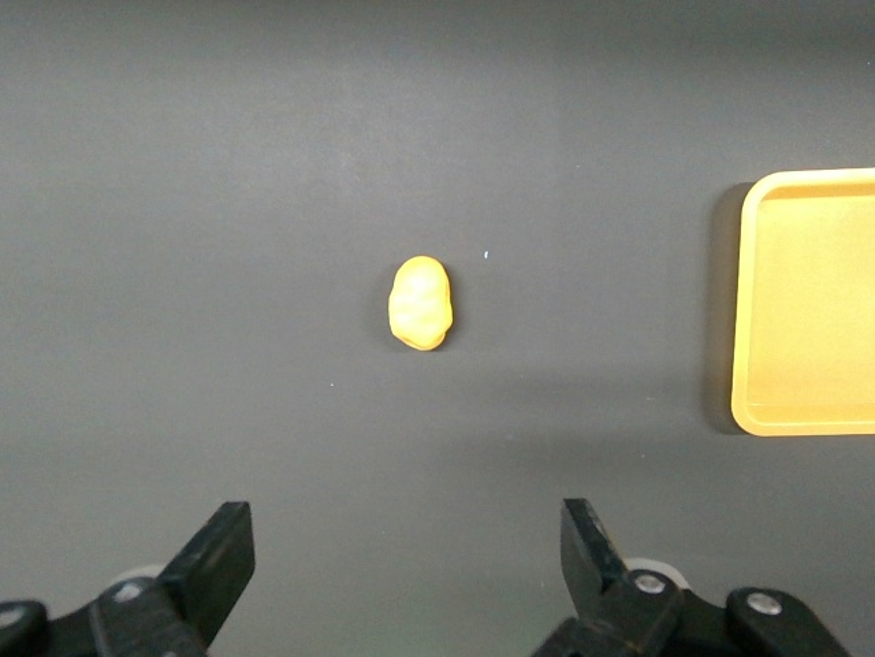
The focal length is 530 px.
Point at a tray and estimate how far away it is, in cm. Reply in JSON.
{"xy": [745, 330], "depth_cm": 52.1}
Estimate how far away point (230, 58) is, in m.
0.529
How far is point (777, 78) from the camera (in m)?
0.510
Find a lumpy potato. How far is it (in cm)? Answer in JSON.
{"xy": [420, 303], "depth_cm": 51.1}
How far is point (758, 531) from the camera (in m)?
0.586
